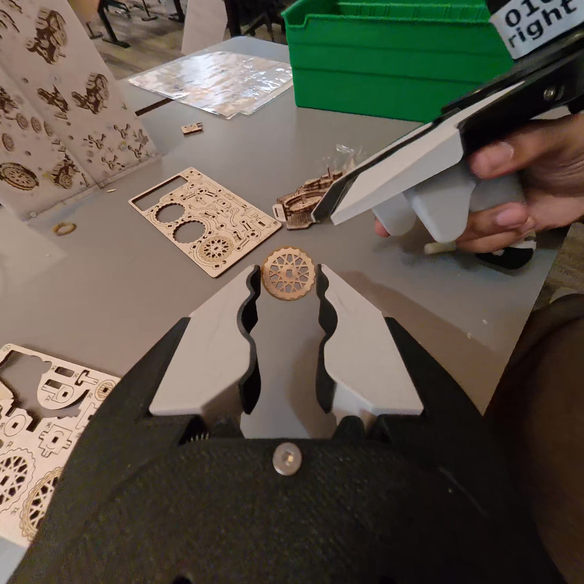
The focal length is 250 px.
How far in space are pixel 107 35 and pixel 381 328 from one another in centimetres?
511.9

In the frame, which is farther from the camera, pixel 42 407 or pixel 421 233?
pixel 421 233

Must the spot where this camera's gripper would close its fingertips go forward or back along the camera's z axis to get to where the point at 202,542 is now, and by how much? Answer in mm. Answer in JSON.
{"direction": "back", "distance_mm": 113}

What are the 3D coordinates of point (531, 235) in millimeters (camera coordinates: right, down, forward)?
(183, -43, 187)

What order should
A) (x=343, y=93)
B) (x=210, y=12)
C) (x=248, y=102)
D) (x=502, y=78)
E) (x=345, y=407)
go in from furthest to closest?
1. (x=210, y=12)
2. (x=248, y=102)
3. (x=343, y=93)
4. (x=502, y=78)
5. (x=345, y=407)

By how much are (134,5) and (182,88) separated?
5561 mm

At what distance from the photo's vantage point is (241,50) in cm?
54.9

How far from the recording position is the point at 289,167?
0.309 m

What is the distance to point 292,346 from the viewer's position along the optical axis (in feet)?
0.615

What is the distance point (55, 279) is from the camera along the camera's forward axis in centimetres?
23.3

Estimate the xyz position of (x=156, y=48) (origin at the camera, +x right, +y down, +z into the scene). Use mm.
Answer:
(-1583, -2841, 2855)

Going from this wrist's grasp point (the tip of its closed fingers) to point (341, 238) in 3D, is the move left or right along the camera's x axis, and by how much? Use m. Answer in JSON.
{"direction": "right", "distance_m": 0.048}

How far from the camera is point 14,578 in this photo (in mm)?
39

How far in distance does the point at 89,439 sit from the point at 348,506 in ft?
0.192

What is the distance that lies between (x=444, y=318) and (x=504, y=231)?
0.071m

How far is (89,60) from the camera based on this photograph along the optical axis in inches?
10.34

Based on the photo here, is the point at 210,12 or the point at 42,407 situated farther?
the point at 210,12

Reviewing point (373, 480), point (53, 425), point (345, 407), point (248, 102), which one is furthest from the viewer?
point (248, 102)

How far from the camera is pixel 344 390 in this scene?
6.8 centimetres

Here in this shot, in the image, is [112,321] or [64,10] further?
[64,10]

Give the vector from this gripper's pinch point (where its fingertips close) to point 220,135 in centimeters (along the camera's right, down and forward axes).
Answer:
(-10.5, -21.3, 20.5)

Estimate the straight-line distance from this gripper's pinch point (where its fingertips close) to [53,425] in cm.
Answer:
18.9

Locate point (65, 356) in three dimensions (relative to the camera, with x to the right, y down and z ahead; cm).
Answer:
(-17.7, 5.1, 19.2)

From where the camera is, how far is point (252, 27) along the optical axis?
2.654 meters

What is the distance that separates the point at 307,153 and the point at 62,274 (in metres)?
0.306

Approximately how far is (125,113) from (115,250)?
0.182 meters

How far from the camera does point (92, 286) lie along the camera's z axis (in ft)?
0.744
